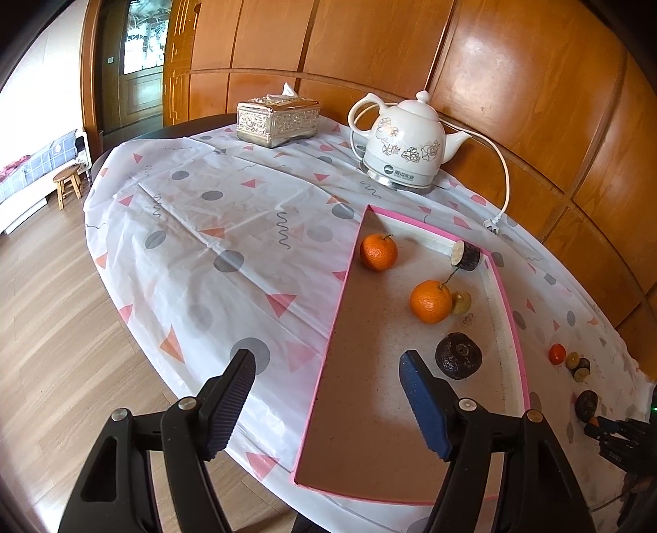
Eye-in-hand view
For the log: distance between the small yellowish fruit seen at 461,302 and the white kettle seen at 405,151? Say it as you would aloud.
Twenty-eight centimetres.
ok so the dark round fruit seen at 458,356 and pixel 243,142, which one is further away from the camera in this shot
Pixel 243,142.
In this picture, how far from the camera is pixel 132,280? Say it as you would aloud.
Twenty-one centimetres.
